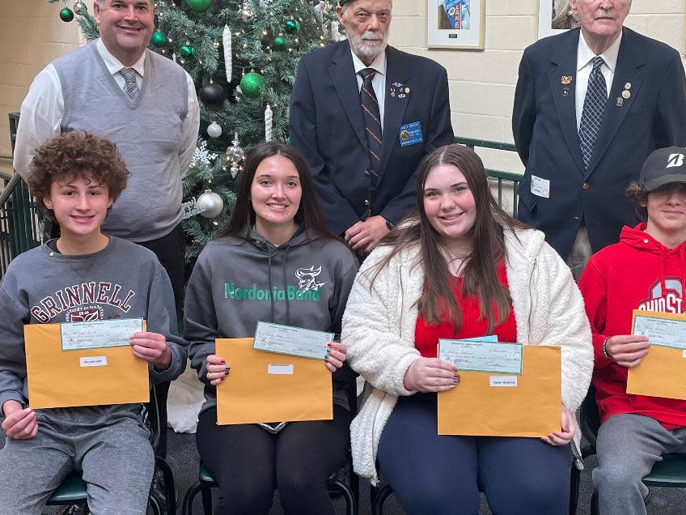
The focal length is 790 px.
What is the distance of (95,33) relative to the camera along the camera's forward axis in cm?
382

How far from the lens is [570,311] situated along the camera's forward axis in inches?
86.4

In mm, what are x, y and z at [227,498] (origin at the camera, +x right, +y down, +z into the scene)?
(-300, 628, 2080)

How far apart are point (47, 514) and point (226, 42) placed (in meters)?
2.26

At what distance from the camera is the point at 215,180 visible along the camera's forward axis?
12.6ft

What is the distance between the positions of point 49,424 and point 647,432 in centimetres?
165

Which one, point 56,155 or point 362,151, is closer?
point 56,155

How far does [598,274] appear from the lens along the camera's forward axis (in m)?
2.32

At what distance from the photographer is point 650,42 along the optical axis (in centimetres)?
265

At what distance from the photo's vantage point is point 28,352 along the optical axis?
2111 mm

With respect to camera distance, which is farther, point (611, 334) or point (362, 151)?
point (362, 151)

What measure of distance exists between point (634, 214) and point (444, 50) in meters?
3.11

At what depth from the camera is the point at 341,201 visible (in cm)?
280

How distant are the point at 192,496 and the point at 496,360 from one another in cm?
92

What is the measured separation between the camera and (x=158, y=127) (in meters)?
2.72

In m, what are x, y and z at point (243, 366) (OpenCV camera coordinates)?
(-0.28, 0.30, 2.21)

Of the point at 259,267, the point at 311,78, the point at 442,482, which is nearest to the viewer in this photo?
the point at 442,482

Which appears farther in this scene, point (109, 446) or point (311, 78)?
point (311, 78)

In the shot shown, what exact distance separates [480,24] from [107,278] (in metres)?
3.67

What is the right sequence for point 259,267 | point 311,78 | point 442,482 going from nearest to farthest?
point 442,482 → point 259,267 → point 311,78

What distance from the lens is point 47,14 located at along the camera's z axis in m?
6.93

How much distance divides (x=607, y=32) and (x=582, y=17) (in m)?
0.11

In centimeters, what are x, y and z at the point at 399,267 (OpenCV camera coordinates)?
(16, 3, 228)
